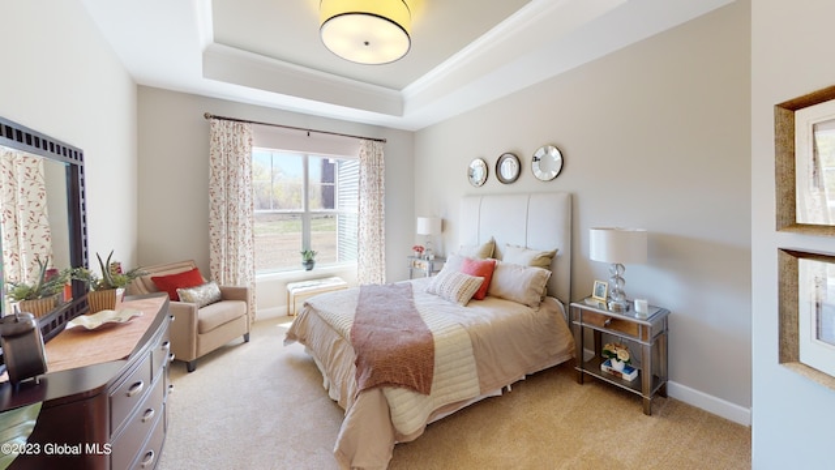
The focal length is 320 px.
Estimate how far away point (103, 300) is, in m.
1.762
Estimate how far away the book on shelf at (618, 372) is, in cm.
240.0
